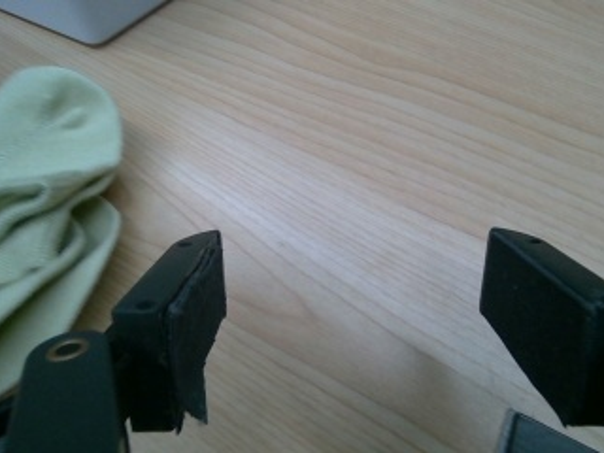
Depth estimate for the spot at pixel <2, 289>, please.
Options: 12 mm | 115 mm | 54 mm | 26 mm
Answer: 115 mm
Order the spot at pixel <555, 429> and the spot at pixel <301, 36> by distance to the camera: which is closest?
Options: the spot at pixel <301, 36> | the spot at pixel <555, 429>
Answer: the spot at pixel <555, 429>
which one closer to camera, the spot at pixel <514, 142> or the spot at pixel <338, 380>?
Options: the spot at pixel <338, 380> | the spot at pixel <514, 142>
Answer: the spot at pixel <338, 380>
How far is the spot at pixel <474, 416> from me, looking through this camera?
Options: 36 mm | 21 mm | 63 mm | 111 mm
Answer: 111 mm
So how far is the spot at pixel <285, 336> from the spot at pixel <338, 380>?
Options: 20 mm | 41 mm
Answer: 20 mm
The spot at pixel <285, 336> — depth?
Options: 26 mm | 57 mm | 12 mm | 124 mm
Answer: 124 mm
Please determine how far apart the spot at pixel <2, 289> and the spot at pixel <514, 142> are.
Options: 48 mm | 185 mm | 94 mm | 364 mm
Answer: 185 mm
